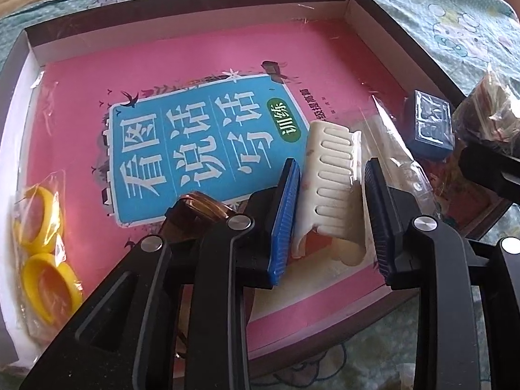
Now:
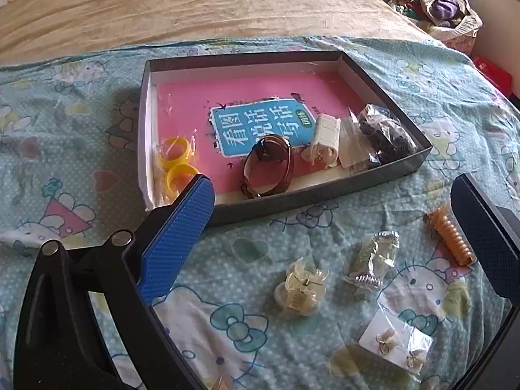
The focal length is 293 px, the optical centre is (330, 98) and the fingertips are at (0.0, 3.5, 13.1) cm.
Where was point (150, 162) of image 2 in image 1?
[9, 234]
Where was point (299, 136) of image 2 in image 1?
[273, 163]
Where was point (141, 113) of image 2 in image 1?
out of view
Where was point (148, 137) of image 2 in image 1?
[11, 176]
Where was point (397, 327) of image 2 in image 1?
out of view
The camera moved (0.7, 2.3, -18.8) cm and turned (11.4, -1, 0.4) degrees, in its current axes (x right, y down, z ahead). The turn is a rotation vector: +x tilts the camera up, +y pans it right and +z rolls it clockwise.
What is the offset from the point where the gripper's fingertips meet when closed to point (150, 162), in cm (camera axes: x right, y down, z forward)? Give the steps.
Match in image 1: (9, 234)
Lens distortion: too large to triangulate
Depth by eye ≈ 24.1 cm
Right of the camera ≈ -17.4 cm
Down from the camera ≈ 6.2 cm
From the fingertips = (right, down, depth) − fingertips = (-17.4, 6.2, 24.1) − (0.0, 3.5, 13.1) = (-17.4, 2.7, 11.0) cm
Between the fingers? no
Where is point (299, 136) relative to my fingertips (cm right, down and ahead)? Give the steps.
Match in image 1: (273, 163)
Lens distortion: small
Without the rotation = (273, 163) rotated by (-11.4, 1, -0.4) degrees = (275, 228)
Parallax in y = 228 − 136 = 92 px
Pixels from centre = 228 − 98 = 130 px
Depth = (focal length × move down − pixels from centre × move ahead) / parallax = (293 × 2.3 − 130 × (-18.8)) / 92 = (673.9 − (-2444)) / 92 = 3117.9 / 92 = 33.9 cm
Right of the camera = (x − centre x) × depth / focal length = (299 − 330) × 33.9 / 293 = -3.6 cm
Down from the camera = (y − centre y) × depth / focal length = (136 − 98) × 33.9 / 293 = 4.4 cm
From the fingertips = (right, down, depth) − fingertips = (-3.6, 4.4, 33.9) − (0.0, 3.5, 13.1) = (-3.6, 0.9, 20.8) cm
Between the fingers? no
